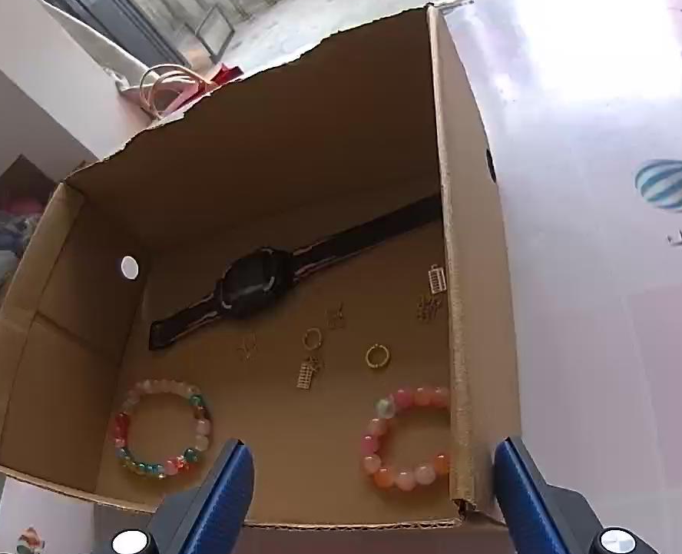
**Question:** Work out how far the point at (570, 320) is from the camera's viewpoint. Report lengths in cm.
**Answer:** Estimated at 20.9 centimetres.

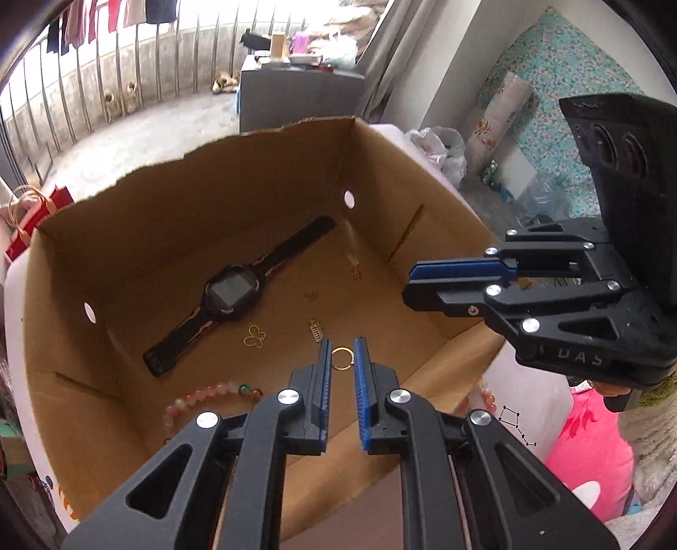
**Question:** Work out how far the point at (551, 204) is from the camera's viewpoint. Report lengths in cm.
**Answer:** Estimated at 112.2 centimetres.

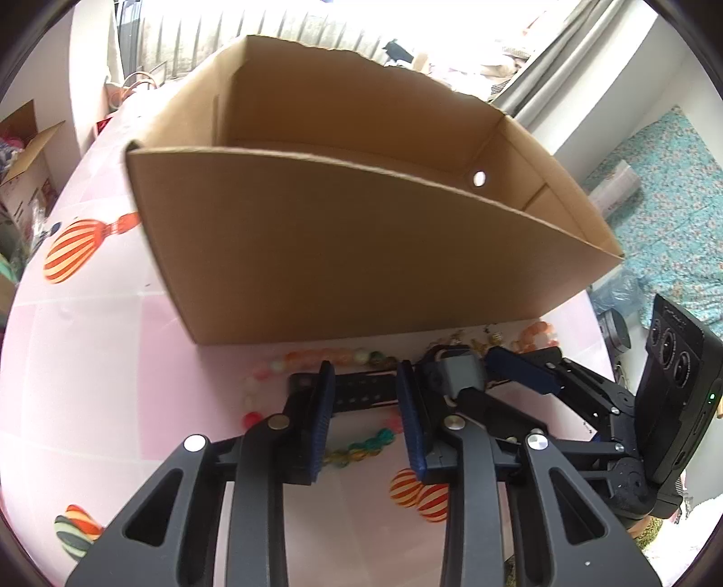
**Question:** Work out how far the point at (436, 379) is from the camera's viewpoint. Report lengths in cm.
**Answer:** Estimated at 14.8 centimetres.

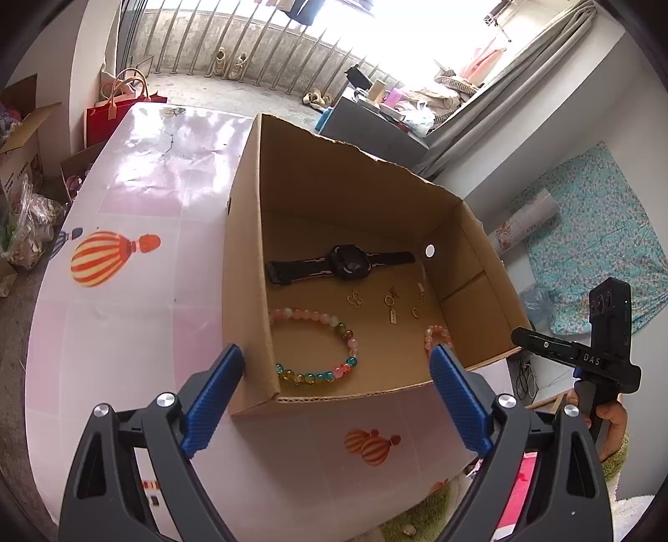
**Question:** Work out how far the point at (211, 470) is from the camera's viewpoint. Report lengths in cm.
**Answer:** Estimated at 12.5 centimetres.

